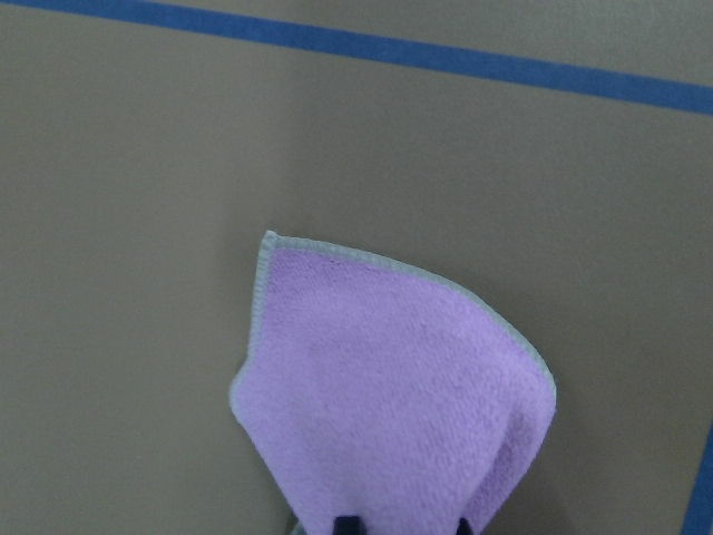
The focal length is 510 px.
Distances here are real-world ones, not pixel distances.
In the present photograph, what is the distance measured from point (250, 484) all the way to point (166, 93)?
0.563ft

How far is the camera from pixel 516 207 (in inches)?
7.82

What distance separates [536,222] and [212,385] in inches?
5.91

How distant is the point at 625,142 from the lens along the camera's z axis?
0.191 m

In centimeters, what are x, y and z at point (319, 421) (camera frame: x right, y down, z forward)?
(-1.4, 5.7, 18.8)

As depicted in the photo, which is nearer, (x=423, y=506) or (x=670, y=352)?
(x=423, y=506)

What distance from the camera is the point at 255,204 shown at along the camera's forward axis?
21.6 centimetres

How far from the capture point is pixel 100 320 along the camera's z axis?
0.754ft

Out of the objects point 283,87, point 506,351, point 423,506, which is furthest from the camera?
point 283,87

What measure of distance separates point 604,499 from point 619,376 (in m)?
0.049

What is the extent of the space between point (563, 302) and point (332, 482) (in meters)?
0.108

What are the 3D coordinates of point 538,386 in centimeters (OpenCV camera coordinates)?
(6.4, 4.3, 18.2)

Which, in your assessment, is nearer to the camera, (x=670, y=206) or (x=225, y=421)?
(x=670, y=206)

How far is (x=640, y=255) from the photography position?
19.2 cm

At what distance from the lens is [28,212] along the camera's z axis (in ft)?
0.766

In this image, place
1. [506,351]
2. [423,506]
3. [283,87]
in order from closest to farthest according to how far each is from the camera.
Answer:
1. [423,506]
2. [506,351]
3. [283,87]

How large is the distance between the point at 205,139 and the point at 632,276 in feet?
0.586

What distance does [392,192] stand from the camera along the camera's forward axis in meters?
0.206

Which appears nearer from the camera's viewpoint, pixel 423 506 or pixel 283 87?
pixel 423 506

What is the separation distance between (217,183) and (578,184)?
0.145 meters

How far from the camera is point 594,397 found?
0.646 feet

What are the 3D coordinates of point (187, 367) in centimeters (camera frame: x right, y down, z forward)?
(-7.4, 4.4, 22.4)

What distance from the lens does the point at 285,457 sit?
194 millimetres
